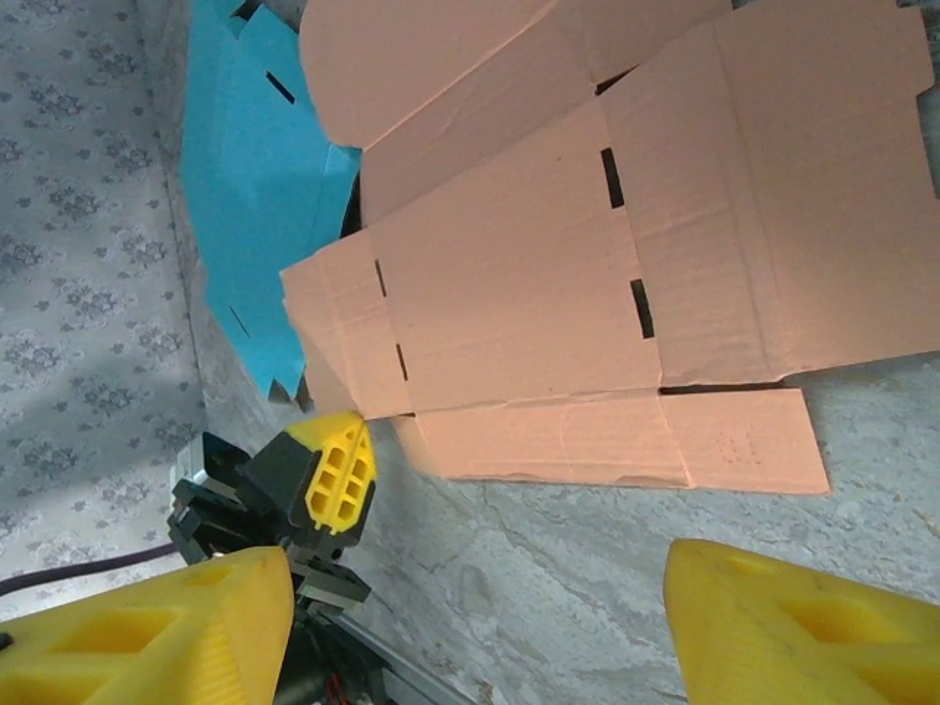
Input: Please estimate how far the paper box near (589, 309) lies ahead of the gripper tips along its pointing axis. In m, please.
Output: In the pointing direction, the distance still to close between the jaws and the paper box near (589, 309) is 0.125 m.
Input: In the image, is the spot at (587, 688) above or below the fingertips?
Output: In the image, the spot at (587, 688) is below the fingertips.
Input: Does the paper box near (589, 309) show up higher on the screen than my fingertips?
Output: Yes.
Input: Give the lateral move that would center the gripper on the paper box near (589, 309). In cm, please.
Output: The left/right gap between the gripper fingers and the paper box near (589, 309) measures 4.2 cm to the right.
